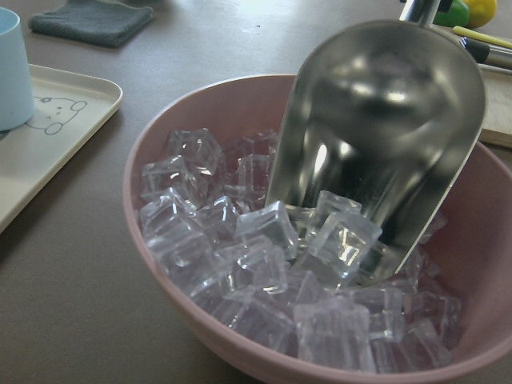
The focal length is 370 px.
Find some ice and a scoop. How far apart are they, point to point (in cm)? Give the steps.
Ice: at (269, 222), depth ≈ 19.2 cm
Scoop: at (381, 128), depth ≈ 20.8 cm
Gap across the image ≈ 8.1 cm
Depth gap = 20.8 − 19.2 = 1.6 cm
Total distance = √(gap across the image² + depth gap²) = √(8.1² + 1.6²) = 8.3 cm
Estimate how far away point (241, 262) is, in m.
0.170
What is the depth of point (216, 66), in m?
0.464
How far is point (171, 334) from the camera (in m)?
0.216
